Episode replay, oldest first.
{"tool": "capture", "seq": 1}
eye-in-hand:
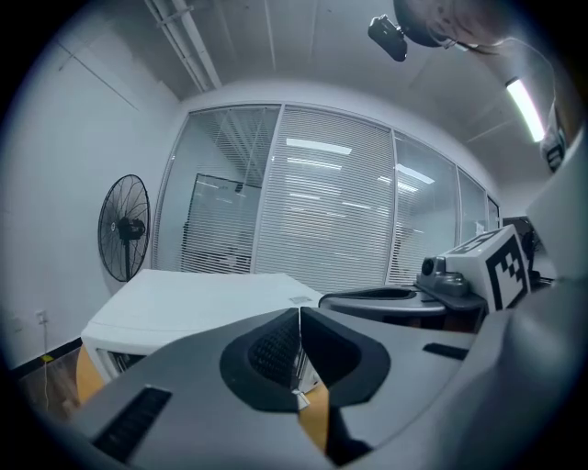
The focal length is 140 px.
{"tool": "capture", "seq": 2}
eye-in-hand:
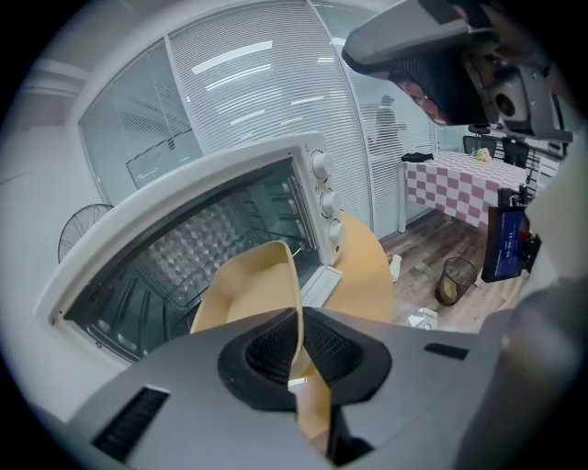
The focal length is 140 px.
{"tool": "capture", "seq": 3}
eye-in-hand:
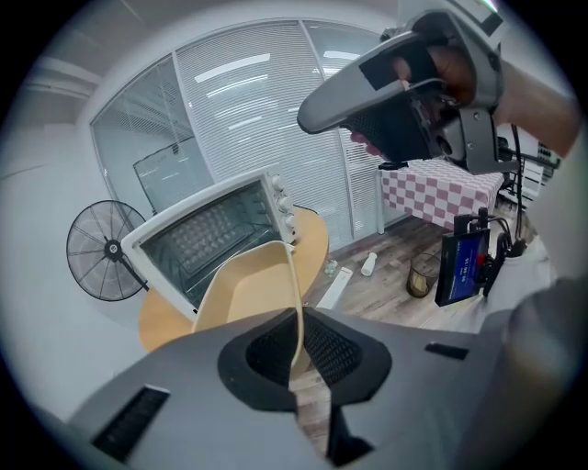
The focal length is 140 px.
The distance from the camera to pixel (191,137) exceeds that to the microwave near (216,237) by 26 cm.
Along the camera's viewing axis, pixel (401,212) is 153 cm out.
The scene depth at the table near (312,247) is 44 cm.
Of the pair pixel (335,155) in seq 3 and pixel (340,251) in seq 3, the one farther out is pixel (340,251) in seq 3.
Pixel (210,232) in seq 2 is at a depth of 32 cm.
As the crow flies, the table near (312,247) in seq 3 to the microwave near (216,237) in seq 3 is 37 cm.
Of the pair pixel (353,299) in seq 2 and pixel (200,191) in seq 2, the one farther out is pixel (353,299) in seq 2.
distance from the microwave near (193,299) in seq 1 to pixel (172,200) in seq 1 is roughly 134 cm
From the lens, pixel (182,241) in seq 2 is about 27 cm away.
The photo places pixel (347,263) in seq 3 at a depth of 126 cm.
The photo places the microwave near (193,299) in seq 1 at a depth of 19 cm.
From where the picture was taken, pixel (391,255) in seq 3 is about 116 cm away.
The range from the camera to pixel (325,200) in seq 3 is 124 cm.
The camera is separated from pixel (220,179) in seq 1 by 102 cm.
